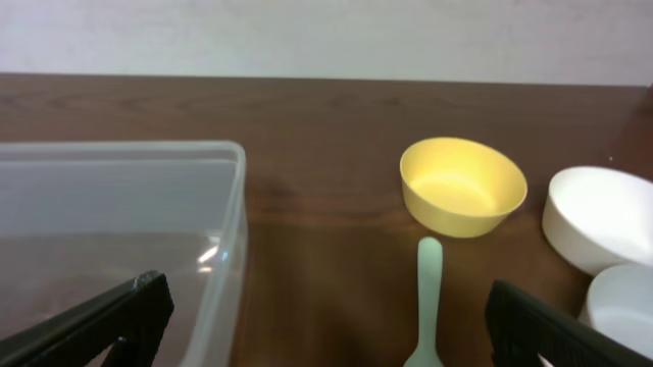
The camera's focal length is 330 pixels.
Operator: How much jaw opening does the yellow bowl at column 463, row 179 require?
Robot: 0.11 m
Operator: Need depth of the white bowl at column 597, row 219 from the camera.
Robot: 0.33 m
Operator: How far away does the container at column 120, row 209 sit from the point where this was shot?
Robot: 0.30 m
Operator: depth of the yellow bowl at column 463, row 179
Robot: 0.38 m
